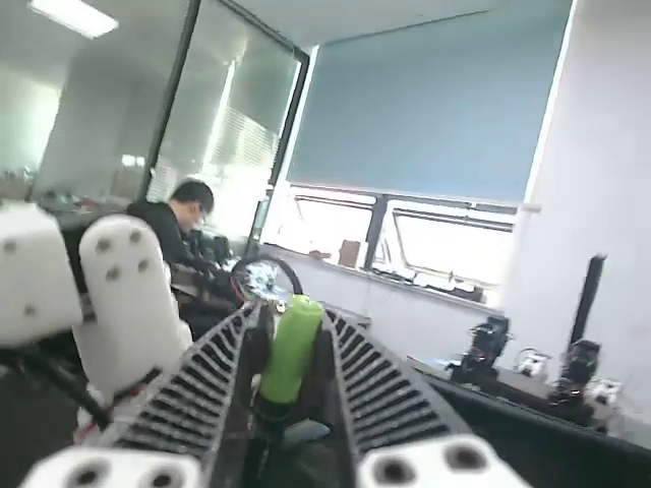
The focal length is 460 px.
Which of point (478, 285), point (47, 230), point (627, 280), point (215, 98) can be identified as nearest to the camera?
point (47, 230)

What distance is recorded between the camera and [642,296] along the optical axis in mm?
1758

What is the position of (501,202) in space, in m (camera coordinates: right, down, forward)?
(0.864, -0.169, 2.196)

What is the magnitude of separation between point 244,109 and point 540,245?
6.711ft

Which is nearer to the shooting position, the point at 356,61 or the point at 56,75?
the point at 56,75

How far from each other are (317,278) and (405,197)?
0.801m

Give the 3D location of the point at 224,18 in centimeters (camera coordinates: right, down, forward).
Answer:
(-60.4, -138.8, 292.5)

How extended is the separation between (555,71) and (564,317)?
1106 mm

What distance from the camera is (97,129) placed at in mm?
2514

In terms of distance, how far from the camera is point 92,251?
0.444 ft

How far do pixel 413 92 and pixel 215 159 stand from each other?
1.315 m

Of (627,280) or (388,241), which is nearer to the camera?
(627,280)

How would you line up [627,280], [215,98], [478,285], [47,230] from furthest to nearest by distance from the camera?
[215,98], [478,285], [627,280], [47,230]

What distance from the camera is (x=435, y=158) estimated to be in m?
2.482

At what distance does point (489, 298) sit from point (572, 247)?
1.411 ft

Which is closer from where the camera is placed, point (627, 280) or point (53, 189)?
point (627, 280)

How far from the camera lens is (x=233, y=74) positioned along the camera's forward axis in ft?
9.930

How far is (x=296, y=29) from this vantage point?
3003 millimetres

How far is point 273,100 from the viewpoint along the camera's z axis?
3.282 m

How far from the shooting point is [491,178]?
2.249m

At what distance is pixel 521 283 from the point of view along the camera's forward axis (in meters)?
2.089

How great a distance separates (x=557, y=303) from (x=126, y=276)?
7.013 feet

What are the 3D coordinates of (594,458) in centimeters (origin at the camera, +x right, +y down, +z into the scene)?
(25.5, 20.4, 42.7)
